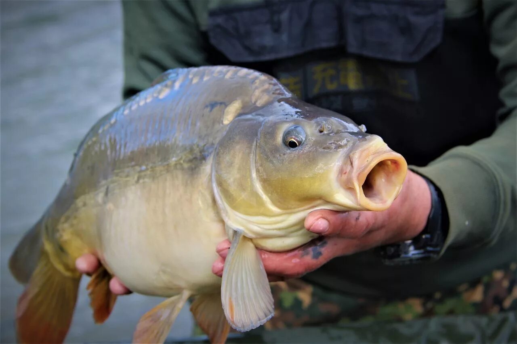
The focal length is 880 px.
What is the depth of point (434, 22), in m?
0.939
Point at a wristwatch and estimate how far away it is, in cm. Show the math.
Location: (423, 239)
Edge pixels: (397, 264), (445, 206)
Span in pixels = √((445 − 397)² + (264 − 206)²) = 75 px
Real span ≈ 6.7 cm
Depth = focal length × real span / span in pixels = 880 × 6.7 / 75 = 78.6 cm
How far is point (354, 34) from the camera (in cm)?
94.7
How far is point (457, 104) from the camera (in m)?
0.958
